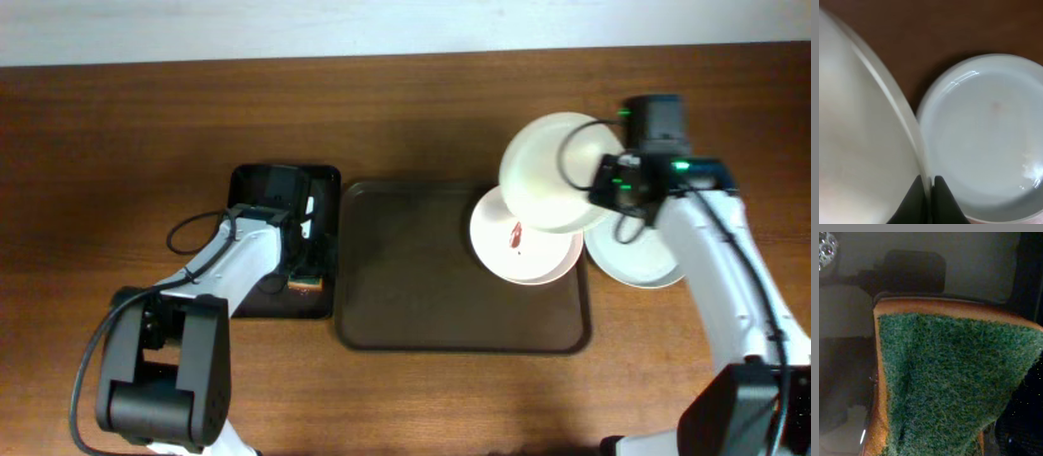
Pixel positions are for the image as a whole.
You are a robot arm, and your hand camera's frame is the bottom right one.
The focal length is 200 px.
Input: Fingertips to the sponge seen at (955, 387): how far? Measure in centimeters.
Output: 3.1 cm
